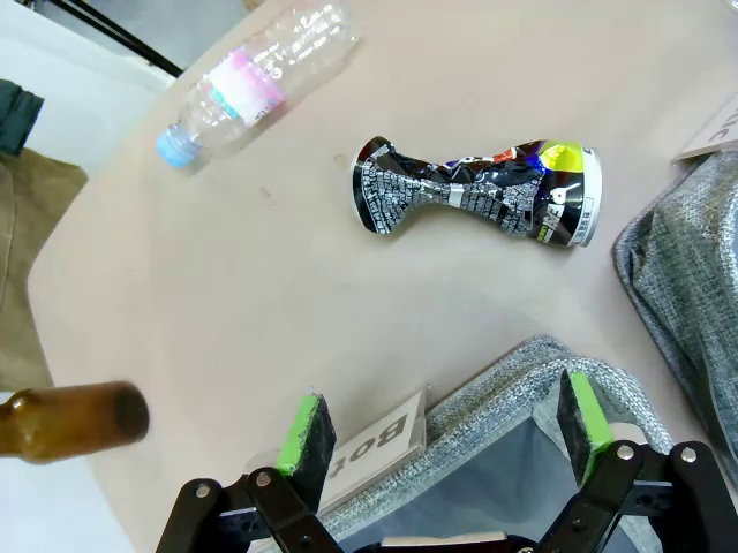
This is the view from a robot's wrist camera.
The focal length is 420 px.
The estimated depth of the brown bottle at <69, 422> from the camera is 0.233 metres.
The camera is separated from the table at <231, 266> by 0.286 metres.
The depth of the surface at <580, 313> is 0.221 metres.
